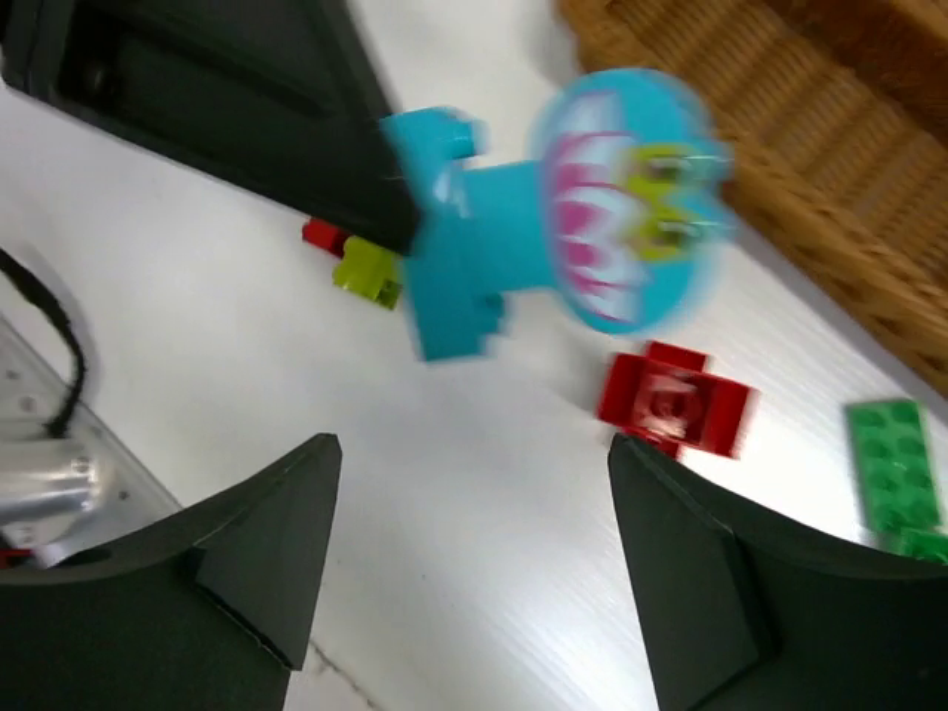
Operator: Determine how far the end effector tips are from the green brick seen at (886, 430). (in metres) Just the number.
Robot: 0.252
